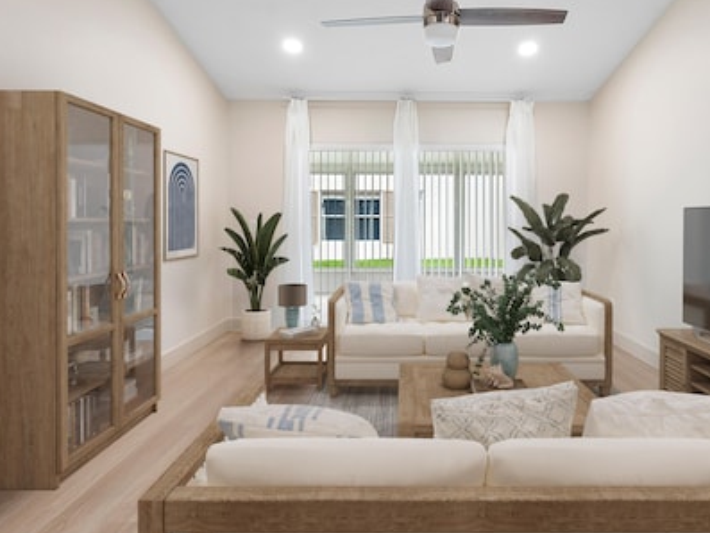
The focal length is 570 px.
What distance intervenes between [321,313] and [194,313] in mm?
1522

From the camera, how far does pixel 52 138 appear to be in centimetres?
284

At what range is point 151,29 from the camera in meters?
4.64

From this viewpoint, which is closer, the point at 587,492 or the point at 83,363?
the point at 587,492

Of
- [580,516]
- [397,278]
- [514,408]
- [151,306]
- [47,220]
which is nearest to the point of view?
[580,516]

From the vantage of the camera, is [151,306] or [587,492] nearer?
[587,492]

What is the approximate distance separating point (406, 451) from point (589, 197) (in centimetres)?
566

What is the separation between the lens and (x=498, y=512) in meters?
1.18

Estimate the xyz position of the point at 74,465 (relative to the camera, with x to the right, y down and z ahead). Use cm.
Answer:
(-138, 98, 307)

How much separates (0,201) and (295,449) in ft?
7.56

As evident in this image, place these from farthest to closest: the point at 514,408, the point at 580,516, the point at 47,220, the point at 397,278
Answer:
1. the point at 397,278
2. the point at 47,220
3. the point at 514,408
4. the point at 580,516

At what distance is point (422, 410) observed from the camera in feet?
9.31

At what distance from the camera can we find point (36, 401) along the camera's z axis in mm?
2892

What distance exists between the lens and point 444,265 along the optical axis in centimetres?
670

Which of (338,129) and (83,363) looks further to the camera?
(338,129)

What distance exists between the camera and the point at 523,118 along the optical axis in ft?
20.3

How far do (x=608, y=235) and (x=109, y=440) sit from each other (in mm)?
4811

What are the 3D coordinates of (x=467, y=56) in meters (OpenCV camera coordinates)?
(1.10, -2.04, 5.35)

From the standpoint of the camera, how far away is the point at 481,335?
326 centimetres

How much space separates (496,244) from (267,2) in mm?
3575

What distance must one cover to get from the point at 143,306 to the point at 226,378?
112cm

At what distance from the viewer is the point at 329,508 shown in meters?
1.20

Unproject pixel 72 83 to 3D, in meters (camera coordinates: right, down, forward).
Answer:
(-1.73, -1.14, 3.64)
